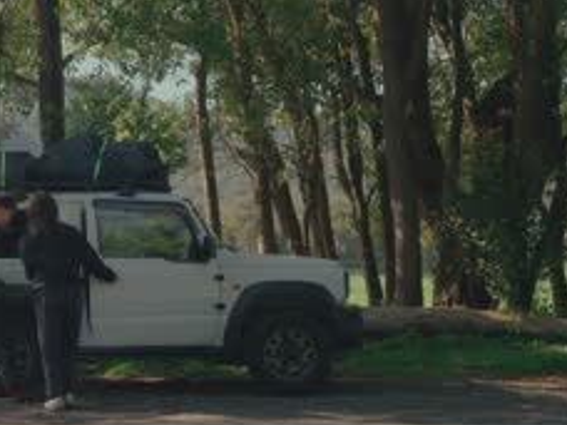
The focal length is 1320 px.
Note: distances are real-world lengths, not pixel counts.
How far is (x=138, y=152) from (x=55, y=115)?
5.85 meters

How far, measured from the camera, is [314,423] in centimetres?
1018

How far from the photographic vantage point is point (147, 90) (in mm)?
23620

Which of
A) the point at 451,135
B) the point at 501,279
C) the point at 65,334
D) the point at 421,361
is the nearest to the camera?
the point at 65,334

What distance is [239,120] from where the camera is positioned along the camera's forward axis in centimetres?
2677

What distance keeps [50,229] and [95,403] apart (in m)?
1.59

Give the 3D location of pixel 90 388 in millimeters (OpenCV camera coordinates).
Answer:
(-1856, 1709, 12703)

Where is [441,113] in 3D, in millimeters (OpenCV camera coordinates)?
(3346, -2140, 29103)

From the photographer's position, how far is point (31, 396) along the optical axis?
11.7 metres

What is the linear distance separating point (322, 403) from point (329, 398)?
0.42 m

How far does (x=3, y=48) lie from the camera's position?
16.7 meters

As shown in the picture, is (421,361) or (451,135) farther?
(451,135)

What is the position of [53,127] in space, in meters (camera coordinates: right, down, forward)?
(-3.23, -1.19, 18.43)

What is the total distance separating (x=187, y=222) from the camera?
491 inches

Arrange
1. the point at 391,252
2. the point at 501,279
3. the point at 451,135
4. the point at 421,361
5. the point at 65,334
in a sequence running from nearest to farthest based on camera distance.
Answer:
the point at 65,334 < the point at 421,361 < the point at 501,279 < the point at 451,135 < the point at 391,252

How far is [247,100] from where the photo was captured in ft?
83.7

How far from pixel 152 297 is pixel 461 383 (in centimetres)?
321

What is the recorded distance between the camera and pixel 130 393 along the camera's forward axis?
40.6ft

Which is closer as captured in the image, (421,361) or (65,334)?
(65,334)

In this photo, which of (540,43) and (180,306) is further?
(540,43)

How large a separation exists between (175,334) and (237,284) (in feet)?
2.45

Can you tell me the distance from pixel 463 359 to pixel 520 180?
3568 mm

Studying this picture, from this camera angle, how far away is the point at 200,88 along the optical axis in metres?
29.3
